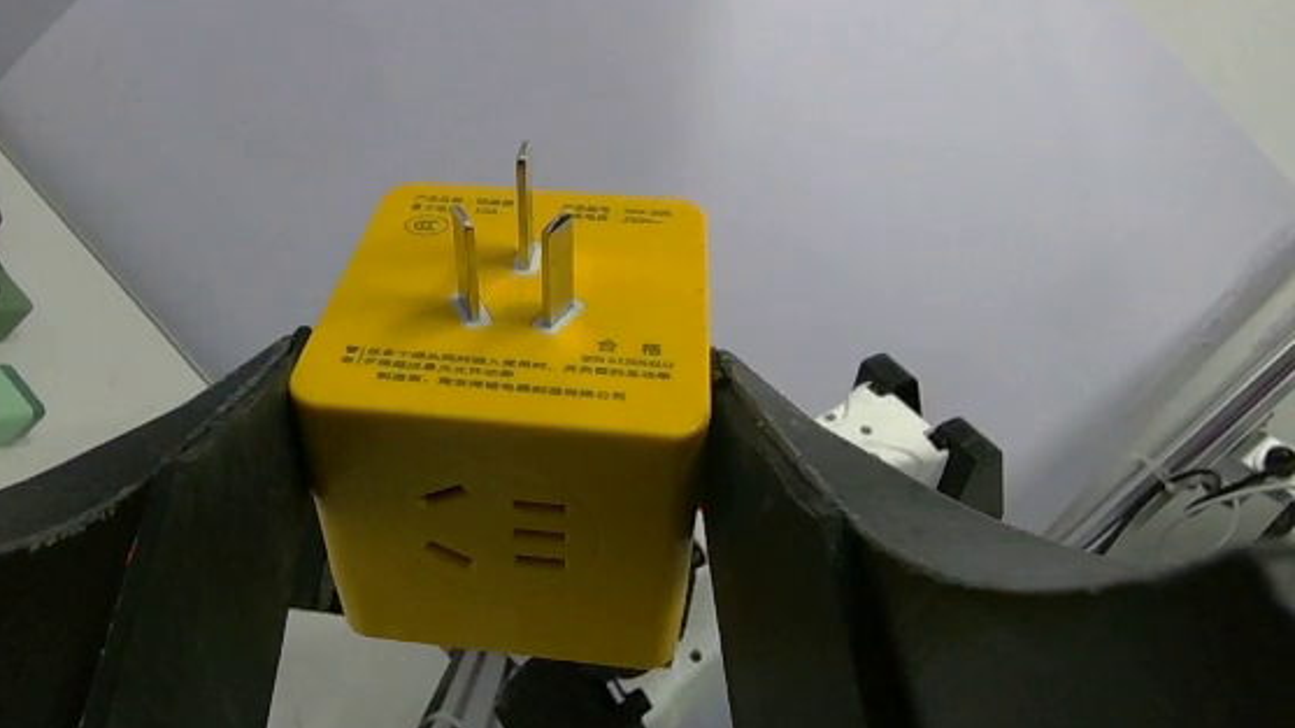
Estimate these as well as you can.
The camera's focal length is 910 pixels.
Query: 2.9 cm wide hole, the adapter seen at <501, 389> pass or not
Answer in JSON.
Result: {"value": false}
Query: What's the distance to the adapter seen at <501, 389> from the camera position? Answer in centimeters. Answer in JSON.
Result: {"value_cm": 12.8}
